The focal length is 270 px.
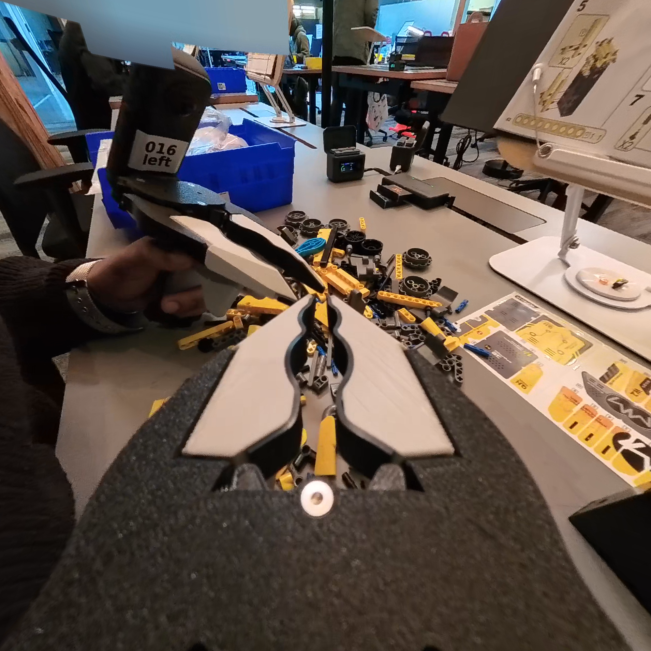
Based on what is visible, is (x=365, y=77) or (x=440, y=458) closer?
(x=440, y=458)

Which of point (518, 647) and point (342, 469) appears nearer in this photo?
point (518, 647)

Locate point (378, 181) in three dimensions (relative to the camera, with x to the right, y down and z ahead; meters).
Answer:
(0.117, -0.316, 0.604)

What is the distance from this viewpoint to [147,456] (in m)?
0.063

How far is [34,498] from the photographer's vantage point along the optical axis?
15.1 cm

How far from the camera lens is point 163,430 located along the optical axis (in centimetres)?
6.9

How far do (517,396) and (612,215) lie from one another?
3.004 metres

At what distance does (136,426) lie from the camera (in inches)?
8.47

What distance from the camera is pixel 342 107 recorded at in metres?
3.049

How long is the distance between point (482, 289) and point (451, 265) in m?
0.057

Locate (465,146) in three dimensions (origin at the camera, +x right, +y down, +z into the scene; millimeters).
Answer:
(883, -1123, 1724)

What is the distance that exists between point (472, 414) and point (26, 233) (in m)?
1.288

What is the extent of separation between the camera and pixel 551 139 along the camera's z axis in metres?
0.267

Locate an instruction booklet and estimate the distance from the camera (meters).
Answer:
(582,86), 0.249 meters

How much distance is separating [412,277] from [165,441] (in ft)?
1.030

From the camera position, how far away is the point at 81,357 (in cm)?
26.2

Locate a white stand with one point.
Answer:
(564, 270)

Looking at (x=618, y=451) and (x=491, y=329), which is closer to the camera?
(x=618, y=451)

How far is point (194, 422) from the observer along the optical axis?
0.071 m
